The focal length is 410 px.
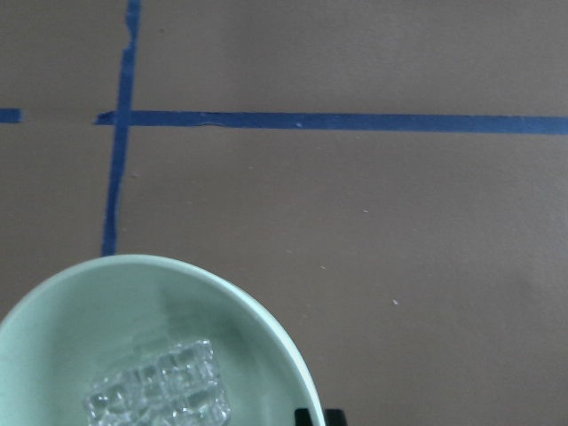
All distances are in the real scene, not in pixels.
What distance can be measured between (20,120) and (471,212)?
291 mm

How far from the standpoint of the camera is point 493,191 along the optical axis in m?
0.233

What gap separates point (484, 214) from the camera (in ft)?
0.765

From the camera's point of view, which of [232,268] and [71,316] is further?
[232,268]

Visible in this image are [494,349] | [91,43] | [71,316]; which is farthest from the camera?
[91,43]

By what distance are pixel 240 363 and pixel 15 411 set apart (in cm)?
10.3

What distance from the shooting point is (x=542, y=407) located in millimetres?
223

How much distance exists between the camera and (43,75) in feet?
0.890

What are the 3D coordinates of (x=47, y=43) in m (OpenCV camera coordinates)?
(-0.158, -0.112, 0.273)

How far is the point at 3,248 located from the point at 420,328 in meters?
0.266

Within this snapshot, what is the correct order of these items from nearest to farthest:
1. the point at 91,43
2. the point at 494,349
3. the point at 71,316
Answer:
1. the point at 71,316
2. the point at 494,349
3. the point at 91,43

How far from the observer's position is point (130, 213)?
258 millimetres

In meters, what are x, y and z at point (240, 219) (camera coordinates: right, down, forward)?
(-0.027, 0.005, 0.250)

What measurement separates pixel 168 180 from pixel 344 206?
4.35 inches

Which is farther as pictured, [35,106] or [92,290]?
[35,106]

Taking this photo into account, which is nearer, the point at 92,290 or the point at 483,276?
the point at 92,290

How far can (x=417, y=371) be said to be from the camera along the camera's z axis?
9.10 inches

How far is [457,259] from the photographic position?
233mm

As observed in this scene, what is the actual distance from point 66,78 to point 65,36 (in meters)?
0.029

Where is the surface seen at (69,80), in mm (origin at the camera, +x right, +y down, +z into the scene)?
(-141, -86, 269)

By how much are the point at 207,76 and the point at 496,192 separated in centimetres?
18.6

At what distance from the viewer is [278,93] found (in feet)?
0.826

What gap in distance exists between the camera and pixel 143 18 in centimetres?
26.5
